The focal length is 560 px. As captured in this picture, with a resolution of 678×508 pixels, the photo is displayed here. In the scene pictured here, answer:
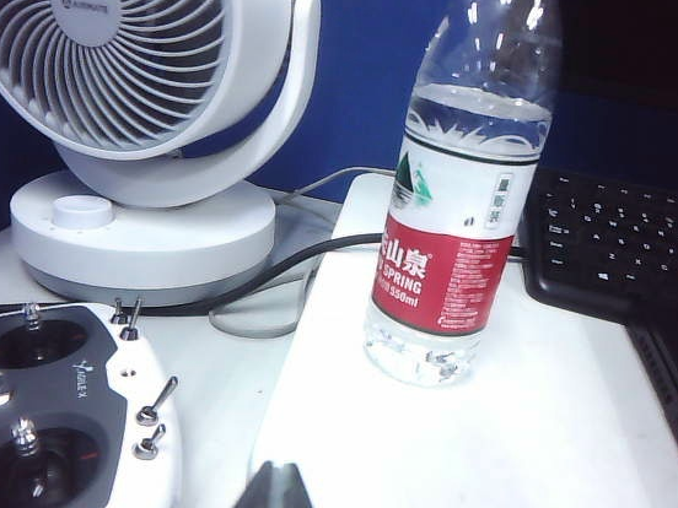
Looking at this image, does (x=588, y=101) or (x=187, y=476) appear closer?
(x=187, y=476)

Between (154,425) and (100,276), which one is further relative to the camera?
(100,276)

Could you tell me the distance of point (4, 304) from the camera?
1.283 feet

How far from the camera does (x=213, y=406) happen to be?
33.3 cm

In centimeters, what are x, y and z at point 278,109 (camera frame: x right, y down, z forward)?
(-4.4, -10.4, 40.0)

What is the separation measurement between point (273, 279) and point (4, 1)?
0.262 m

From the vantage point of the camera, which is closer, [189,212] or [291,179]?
[189,212]

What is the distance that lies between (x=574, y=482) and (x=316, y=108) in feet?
1.474

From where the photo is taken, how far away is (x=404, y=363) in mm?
288

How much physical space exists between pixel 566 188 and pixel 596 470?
27.2 cm

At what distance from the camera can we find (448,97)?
0.229 m

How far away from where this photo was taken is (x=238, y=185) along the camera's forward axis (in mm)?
496

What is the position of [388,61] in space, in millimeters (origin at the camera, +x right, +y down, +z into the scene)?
(50, -194, 559)

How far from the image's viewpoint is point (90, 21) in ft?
1.098

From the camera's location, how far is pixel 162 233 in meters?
0.400

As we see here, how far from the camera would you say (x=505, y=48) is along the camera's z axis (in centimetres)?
22.0

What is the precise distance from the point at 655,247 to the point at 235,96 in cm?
32.9

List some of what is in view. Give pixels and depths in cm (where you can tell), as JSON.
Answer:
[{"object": "white table", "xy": [482, 441], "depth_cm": 26.7}, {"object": "water bottle", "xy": [458, 195]}]
